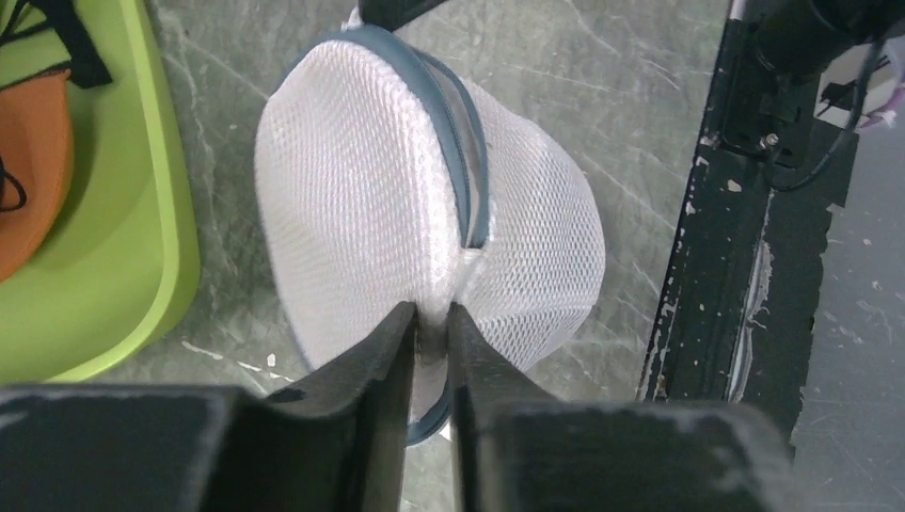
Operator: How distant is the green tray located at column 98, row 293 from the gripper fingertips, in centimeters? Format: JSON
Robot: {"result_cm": 29.3}
